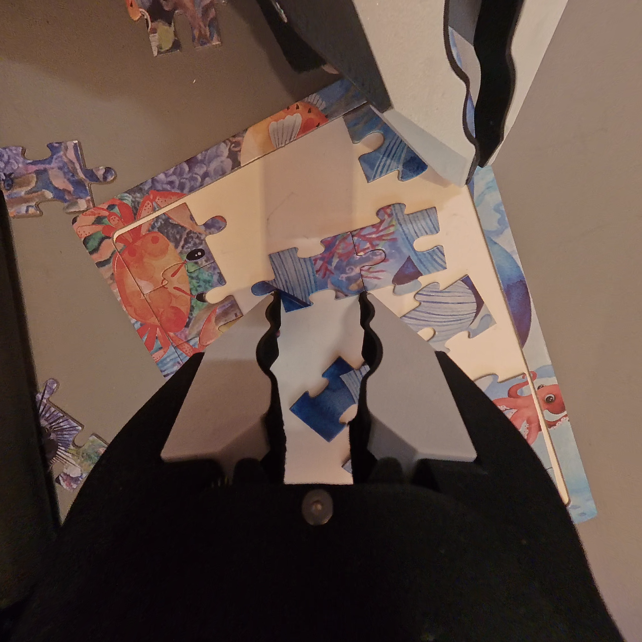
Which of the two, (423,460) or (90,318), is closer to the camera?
(423,460)

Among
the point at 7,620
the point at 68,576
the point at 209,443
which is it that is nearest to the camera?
the point at 68,576

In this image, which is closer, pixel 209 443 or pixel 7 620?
pixel 209 443

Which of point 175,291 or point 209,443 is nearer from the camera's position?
point 209,443

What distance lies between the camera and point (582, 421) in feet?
0.548

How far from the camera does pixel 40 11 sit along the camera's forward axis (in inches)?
5.11

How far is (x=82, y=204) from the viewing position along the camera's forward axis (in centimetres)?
14.7

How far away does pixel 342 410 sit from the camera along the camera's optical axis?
0.168 meters

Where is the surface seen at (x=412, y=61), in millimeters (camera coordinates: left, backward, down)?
(-25, -75, -72)

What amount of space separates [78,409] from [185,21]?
0.736 feet

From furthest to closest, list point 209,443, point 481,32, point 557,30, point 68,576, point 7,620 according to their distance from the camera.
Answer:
point 7,620 → point 557,30 → point 481,32 → point 209,443 → point 68,576

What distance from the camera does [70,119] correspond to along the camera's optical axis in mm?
139

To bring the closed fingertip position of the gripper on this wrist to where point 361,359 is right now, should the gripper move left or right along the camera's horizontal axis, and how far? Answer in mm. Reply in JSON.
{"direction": "right", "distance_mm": 24}

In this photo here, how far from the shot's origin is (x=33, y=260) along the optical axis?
0.503 feet

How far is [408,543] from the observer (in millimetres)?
45

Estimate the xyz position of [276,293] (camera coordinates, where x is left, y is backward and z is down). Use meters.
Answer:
(0.023, -0.139, -0.014)

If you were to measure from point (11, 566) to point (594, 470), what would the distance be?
1.240 ft

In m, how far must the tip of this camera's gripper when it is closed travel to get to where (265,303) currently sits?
0.042

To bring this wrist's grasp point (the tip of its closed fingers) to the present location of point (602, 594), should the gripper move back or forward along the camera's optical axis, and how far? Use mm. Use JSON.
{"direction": "forward", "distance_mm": 40}

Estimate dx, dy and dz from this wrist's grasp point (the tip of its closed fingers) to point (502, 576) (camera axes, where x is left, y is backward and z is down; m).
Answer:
(-0.028, 0.111, 0.054)

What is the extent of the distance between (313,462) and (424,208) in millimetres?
168

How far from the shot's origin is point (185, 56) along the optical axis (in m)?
0.133

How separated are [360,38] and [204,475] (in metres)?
0.111

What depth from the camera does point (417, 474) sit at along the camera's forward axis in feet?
0.212

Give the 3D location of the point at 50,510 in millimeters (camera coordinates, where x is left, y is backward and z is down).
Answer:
(185, -185, 130)
